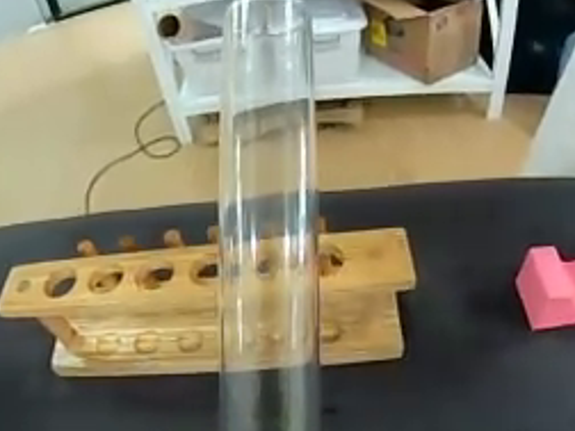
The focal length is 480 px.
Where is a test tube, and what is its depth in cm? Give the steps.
Pixel: (265, 128)
Edge pixels: (222, 381), (318, 381)
Size in pixels = 318 - 222 = 96 px
Actual size ≈ 2.0 cm
Depth = focal length * actual size / size in pixels = 480 * 2.0 / 96 = 10.0 cm
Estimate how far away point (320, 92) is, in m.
1.52
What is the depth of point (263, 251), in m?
0.10
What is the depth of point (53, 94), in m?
2.15
